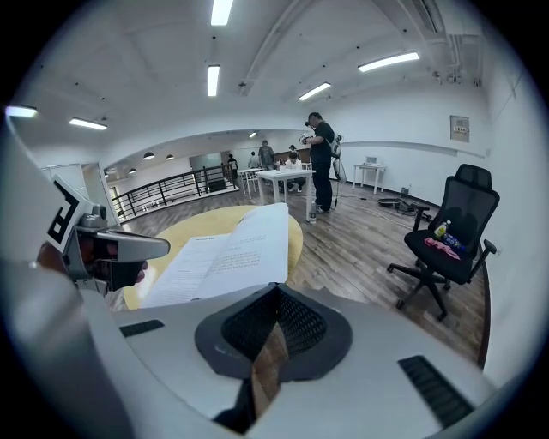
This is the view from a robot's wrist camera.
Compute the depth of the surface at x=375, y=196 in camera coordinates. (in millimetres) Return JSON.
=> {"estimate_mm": 2734}
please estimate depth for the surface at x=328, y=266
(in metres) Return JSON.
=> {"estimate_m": 1.136}
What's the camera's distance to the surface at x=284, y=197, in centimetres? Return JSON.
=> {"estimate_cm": 322.5}
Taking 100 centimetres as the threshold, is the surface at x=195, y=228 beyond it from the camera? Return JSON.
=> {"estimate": false}
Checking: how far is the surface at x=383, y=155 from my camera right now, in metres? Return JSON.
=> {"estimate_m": 2.837}
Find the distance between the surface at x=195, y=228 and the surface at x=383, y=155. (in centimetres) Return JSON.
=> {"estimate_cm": 449.3}
